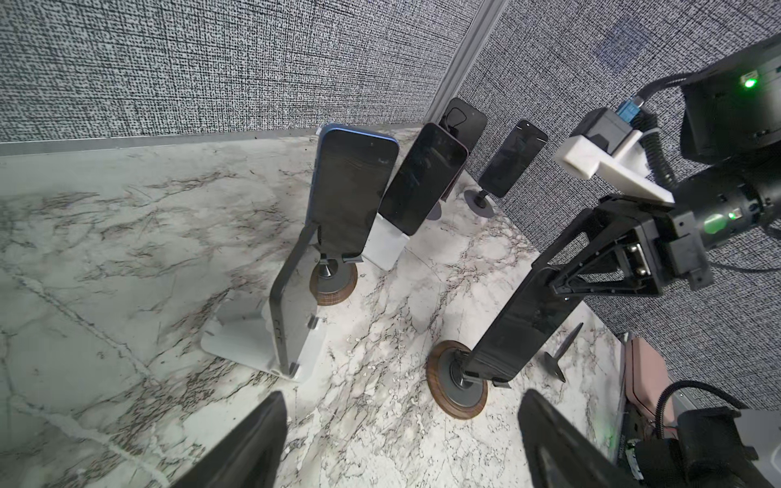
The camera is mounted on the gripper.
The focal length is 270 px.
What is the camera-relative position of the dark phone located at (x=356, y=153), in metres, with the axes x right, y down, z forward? (-0.039, -0.078, 0.237)
